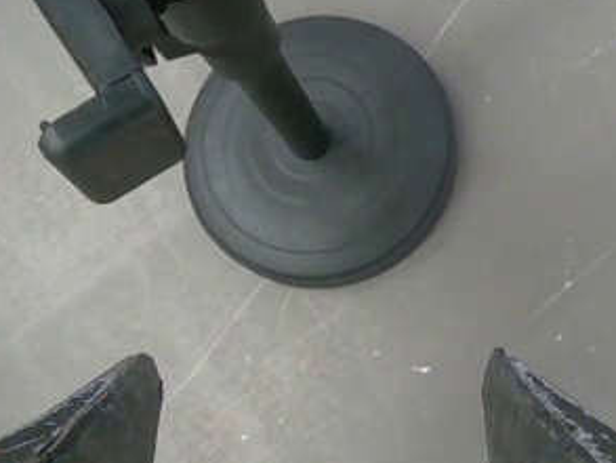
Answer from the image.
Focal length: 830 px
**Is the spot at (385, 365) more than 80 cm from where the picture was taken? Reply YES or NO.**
NO

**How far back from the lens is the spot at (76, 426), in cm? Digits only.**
10.9

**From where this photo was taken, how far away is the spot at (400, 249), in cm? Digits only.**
32.3

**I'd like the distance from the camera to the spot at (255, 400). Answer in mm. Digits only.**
335

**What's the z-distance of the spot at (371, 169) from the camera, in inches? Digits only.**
12.8

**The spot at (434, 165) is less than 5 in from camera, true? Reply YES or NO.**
NO

